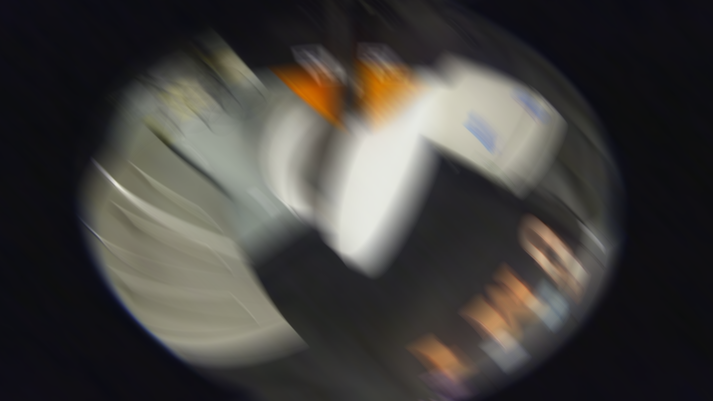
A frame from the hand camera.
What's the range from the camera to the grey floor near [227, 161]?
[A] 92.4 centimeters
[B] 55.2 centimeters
B
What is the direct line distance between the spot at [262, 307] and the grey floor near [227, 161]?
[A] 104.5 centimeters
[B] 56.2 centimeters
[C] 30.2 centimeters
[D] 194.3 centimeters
B
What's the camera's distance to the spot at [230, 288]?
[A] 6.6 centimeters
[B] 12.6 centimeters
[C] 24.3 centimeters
C
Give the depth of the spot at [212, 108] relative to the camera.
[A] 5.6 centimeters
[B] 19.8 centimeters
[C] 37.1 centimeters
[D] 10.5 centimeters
C
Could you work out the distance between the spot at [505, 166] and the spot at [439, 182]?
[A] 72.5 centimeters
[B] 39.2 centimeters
A
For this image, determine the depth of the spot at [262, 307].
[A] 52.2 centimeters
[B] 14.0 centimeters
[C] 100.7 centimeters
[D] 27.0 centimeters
D
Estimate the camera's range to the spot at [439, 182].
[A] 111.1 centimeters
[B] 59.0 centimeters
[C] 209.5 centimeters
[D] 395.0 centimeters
A
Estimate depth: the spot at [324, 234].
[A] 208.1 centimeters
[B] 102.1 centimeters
B
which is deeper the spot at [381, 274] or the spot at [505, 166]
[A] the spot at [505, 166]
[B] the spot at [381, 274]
B
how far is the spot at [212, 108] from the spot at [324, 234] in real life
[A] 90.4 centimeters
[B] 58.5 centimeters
A
